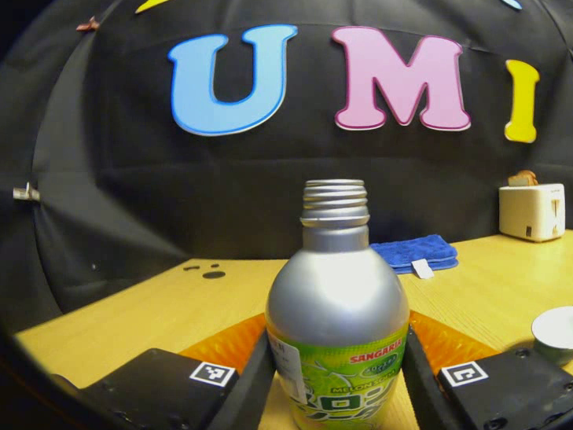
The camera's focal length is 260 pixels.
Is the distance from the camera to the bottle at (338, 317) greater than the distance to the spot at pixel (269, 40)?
no
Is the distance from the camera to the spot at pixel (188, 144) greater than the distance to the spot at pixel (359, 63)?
yes
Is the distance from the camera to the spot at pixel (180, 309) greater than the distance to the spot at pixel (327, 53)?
no
